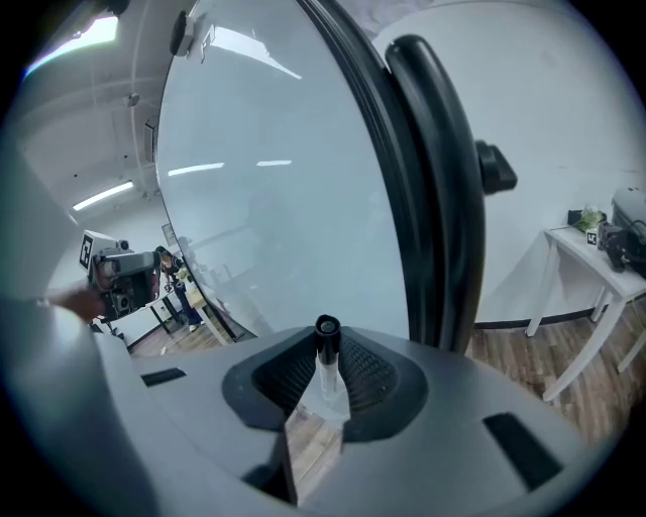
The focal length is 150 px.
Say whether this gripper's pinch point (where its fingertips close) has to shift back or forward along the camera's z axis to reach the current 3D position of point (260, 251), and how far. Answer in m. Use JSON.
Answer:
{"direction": "forward", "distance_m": 0.056}

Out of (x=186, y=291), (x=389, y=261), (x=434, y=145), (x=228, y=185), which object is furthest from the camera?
(x=186, y=291)

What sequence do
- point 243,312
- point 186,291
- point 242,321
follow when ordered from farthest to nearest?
1. point 186,291
2. point 242,321
3. point 243,312

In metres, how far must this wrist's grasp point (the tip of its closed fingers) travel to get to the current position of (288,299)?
0.075

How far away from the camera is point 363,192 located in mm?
77

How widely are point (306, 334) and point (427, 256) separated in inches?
3.41

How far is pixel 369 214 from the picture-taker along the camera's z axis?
8.1 centimetres

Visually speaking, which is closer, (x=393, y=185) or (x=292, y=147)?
(x=393, y=185)

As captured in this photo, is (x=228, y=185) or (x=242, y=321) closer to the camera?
(x=228, y=185)

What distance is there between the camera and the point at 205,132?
134 mm

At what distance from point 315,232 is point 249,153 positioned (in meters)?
0.092

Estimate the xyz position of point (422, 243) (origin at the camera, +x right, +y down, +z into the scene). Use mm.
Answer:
(47, -5, 66)

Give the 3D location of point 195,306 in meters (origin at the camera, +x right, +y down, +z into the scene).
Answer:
(-1.191, 0.474, 1.105)

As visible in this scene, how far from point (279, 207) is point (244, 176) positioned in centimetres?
5.4

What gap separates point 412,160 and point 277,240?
11.9 cm

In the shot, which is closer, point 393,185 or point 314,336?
point 393,185

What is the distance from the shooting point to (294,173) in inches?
3.74

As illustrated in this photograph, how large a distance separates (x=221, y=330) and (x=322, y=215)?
2606 millimetres

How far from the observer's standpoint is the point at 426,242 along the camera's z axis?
0.212ft

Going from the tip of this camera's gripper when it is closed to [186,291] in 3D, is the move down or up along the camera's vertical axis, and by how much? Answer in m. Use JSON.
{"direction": "down", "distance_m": 0.380}

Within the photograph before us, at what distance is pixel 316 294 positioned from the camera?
13.8cm

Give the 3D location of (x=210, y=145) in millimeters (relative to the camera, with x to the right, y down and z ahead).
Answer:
(-143, -136, 138)

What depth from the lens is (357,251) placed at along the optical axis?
0.095 meters

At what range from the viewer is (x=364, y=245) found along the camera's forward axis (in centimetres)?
9.0

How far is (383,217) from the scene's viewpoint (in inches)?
3.04

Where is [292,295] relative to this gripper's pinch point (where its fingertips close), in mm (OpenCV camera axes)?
(-30, -8, 56)

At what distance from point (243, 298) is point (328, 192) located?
285mm
